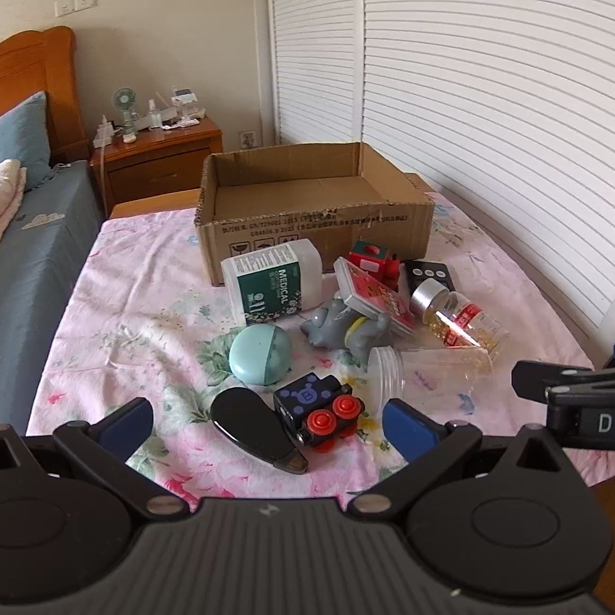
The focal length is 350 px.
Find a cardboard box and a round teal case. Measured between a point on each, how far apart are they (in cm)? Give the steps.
Cardboard box: pixel (331, 195), depth ≈ 49.1 cm
Round teal case: pixel (260, 351), depth ≈ 28.2 cm
Offset across the image ≈ 22.9 cm
Depth offset = 49.1 − 28.2 = 20.9 cm
Straight-line distance = √(offset across the image² + depth offset²) = √(22.9² + 20.9²) = 31.0 cm
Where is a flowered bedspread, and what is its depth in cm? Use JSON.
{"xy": [144, 325], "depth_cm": 33.8}
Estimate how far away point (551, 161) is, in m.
0.364
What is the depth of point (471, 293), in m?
0.342
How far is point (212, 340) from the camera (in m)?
0.322
